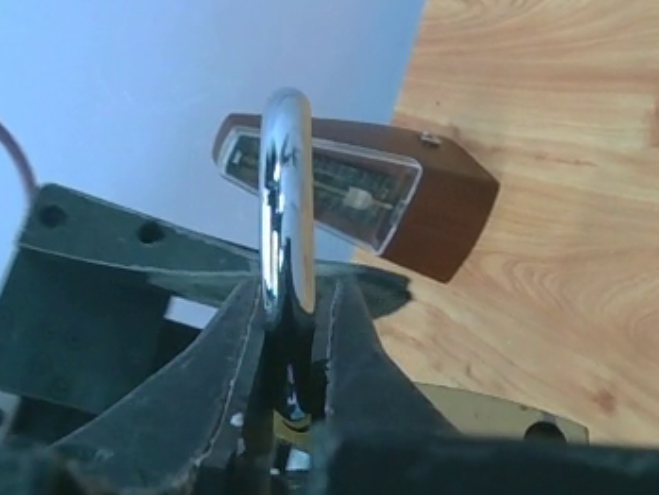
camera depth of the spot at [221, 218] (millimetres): 784
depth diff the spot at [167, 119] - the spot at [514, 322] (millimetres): 175
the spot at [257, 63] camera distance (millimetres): 766
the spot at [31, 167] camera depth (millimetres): 703
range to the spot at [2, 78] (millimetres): 677
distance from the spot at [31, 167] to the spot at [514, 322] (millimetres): 430
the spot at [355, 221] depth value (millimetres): 602
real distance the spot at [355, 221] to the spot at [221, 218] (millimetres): 220
